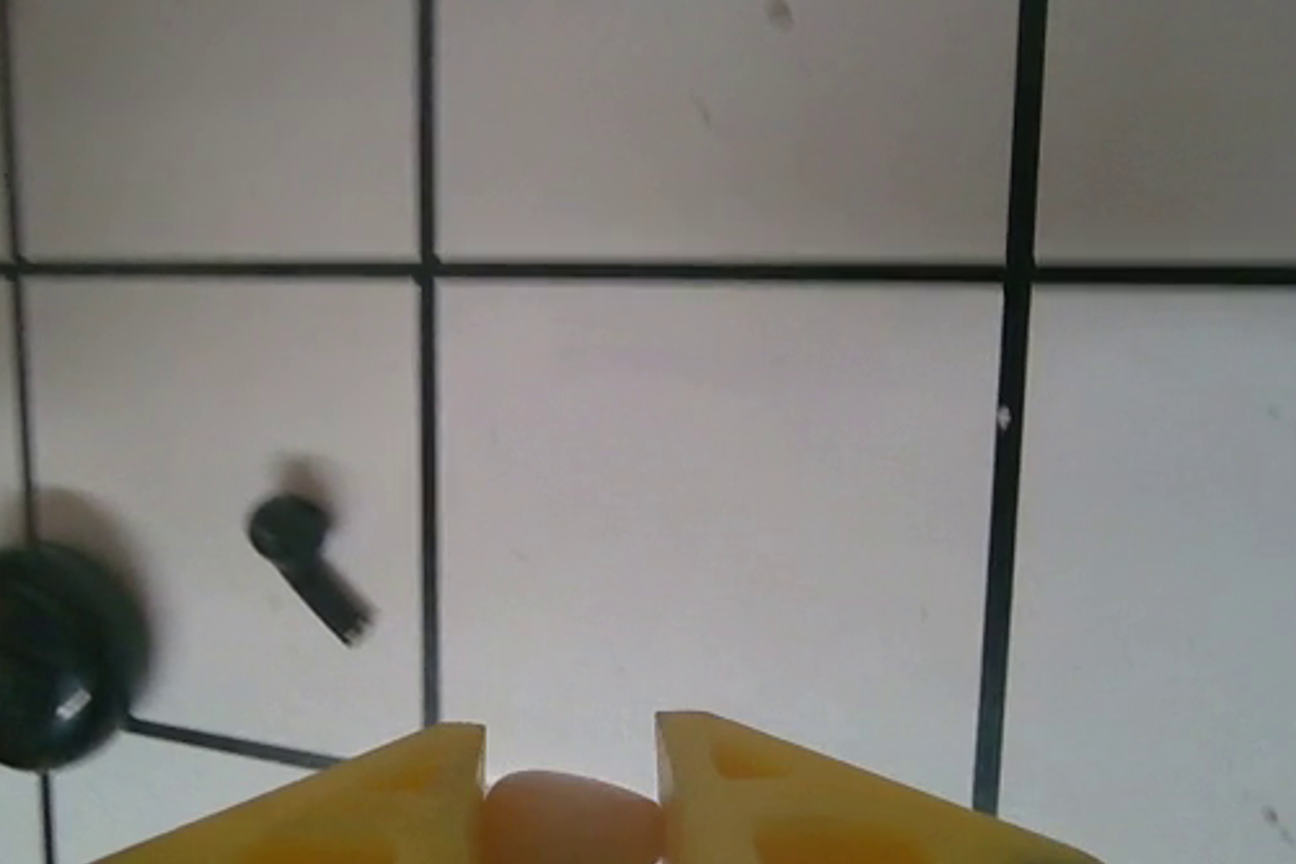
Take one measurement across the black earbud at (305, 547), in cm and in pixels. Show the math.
Real size: about 3.0 cm
Opposite edges: (263, 502), (368, 613)
Size in pixels = sqrt((368 - 263)^2 + (613 - 502)^2) = 153 px
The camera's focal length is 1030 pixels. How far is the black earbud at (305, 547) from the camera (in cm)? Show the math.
Depth = focal length * real size / size in pixels = 1030 * 3.0 / 153 = 20.2 cm
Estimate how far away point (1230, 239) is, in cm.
14.5
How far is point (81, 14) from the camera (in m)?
0.21
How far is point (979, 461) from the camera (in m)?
0.16
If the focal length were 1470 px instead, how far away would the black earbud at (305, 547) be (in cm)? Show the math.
Depth = focal length * real size / size in pixels = 1470 * 3.0 / 153 = 28.8 cm
